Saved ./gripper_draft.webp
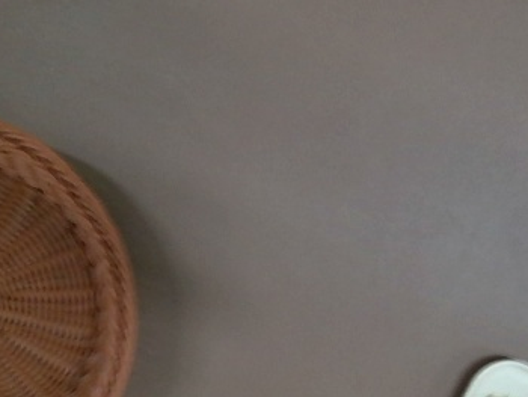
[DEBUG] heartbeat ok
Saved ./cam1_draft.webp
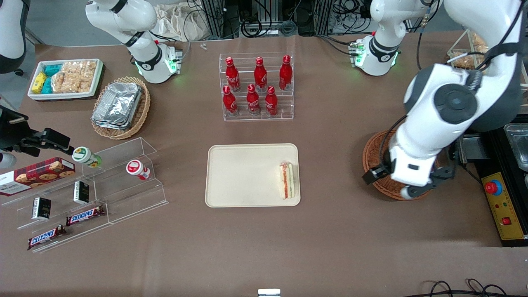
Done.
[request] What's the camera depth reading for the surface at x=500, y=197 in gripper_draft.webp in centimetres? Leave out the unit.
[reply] 46.6
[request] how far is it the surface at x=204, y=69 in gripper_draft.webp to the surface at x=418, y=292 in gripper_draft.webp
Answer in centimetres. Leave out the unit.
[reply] 24.5
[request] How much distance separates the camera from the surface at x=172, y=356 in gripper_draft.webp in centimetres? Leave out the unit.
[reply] 47.0
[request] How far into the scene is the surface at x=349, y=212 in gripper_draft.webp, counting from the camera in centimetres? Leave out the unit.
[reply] 46.7
